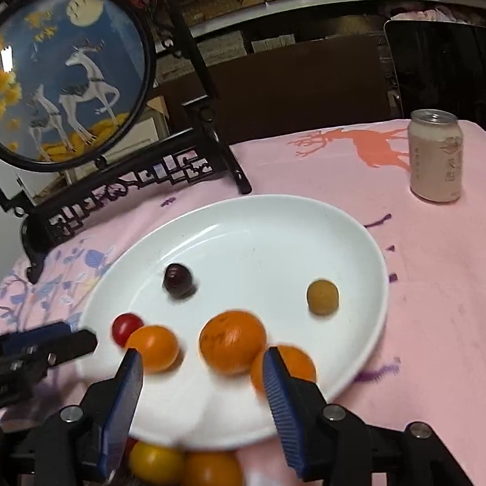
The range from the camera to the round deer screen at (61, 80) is 0.333 metres.
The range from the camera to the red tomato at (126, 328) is 0.237 metres.
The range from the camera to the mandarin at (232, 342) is 0.183 metres.
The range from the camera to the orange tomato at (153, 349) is 0.208 metres.
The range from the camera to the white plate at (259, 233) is 0.301 metres.
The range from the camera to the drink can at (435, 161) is 0.216 metres.
